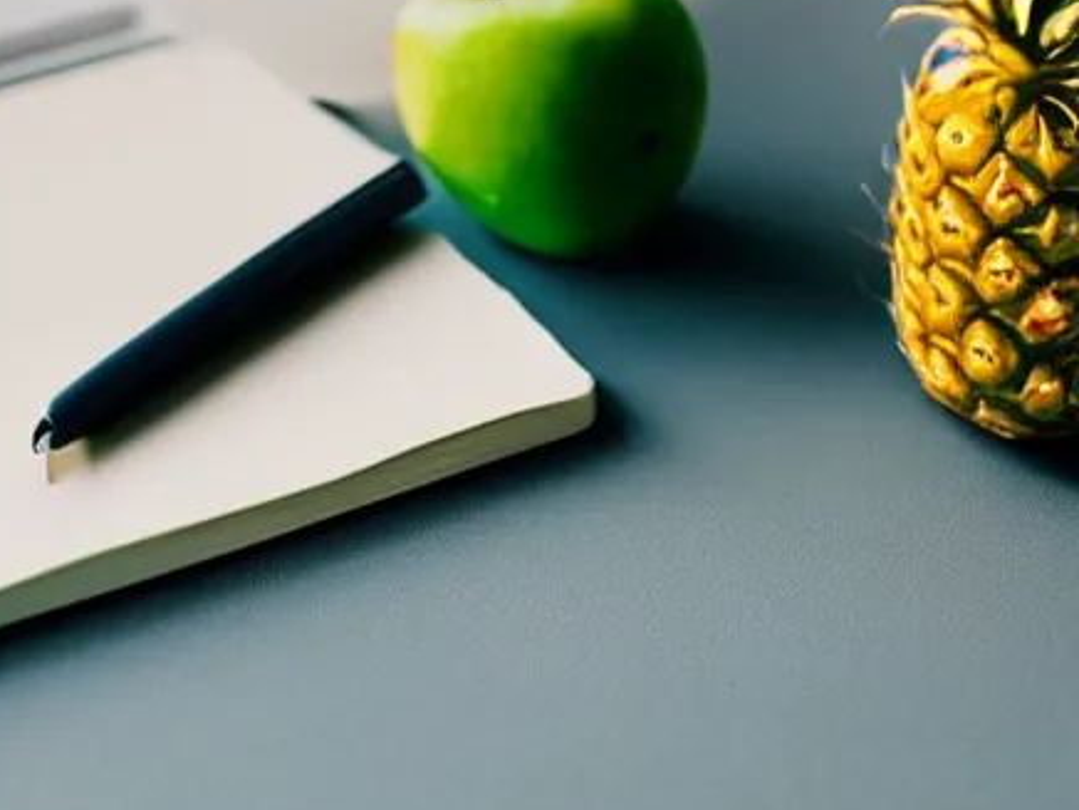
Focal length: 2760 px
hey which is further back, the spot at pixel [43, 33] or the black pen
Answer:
Between the spot at pixel [43, 33] and the black pen, the object deeper in the scene is the spot at pixel [43, 33].
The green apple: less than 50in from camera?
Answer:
yes
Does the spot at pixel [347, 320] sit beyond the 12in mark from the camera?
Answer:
yes
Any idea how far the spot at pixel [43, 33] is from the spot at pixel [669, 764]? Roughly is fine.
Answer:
Going straight from the spot at pixel [43, 33] to the spot at pixel [669, 764] covers 13in.
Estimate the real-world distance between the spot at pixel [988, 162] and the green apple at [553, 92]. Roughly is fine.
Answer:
The green apple at [553, 92] lies at a distance from the spot at pixel [988, 162] of about 5in.
